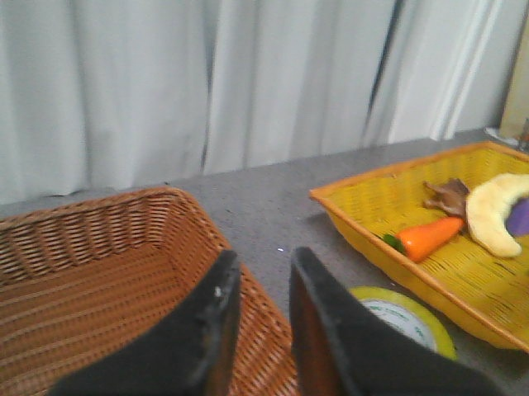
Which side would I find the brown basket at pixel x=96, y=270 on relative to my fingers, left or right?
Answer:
For the brown basket at pixel x=96, y=270, it's left.
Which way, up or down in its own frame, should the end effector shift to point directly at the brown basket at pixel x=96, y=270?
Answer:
Go down.
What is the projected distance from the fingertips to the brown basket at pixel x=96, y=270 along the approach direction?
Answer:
Looks like 271 millimetres.
